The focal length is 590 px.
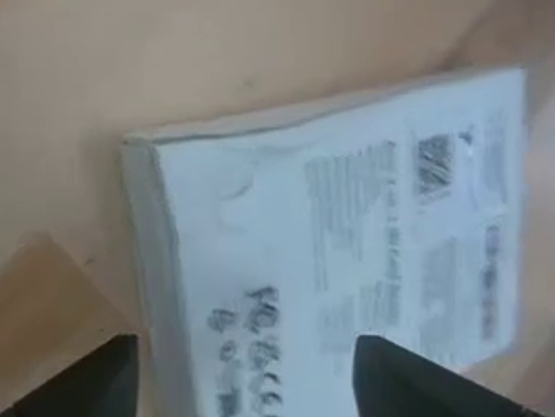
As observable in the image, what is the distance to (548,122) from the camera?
8.51 inches

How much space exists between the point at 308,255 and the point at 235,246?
19mm

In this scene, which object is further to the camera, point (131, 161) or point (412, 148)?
point (412, 148)

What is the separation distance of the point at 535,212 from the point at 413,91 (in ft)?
0.347

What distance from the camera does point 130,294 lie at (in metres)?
0.114

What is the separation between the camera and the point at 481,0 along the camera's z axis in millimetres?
178

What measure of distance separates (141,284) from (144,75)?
40 millimetres

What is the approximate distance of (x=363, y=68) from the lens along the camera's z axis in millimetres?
150

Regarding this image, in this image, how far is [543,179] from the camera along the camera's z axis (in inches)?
8.67

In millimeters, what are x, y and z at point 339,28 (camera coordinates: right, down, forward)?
(13, -41, 143)

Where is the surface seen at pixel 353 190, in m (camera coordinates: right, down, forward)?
(0.015, -0.004, 0.129)

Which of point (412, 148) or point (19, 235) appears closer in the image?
point (19, 235)

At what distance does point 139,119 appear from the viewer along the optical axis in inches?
4.36

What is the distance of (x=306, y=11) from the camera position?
0.135 metres

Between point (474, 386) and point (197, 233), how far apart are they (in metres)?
0.050

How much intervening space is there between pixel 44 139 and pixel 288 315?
59mm

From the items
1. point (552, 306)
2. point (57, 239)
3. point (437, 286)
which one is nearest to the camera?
point (57, 239)

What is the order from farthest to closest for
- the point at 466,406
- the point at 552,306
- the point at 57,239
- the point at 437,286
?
the point at 552,306
the point at 437,286
the point at 57,239
the point at 466,406

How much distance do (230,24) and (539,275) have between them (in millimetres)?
164

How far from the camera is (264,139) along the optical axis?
4.37 inches

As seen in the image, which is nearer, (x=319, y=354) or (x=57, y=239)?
(x=57, y=239)

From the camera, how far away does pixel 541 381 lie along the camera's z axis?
0.248 metres

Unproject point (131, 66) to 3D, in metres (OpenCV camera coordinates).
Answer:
(-0.027, -0.026, 0.108)
